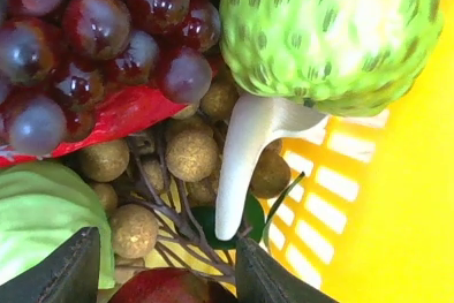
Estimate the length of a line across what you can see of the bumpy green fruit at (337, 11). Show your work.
True size ≈ 7.0 cm
Edges: (221, 11), (439, 11)
Apparent size = 439 - 221 = 218 px
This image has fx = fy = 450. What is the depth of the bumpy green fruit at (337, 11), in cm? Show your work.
Depth = focal length × true size / apparent size = 450 × 7.0 / 218 = 14.4 cm
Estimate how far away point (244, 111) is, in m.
0.221
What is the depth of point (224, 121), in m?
0.238
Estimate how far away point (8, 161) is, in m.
0.177
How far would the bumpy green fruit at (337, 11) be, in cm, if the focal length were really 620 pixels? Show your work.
Depth = focal length × true size / apparent size = 620 × 7.0 / 218 = 19.9 cm
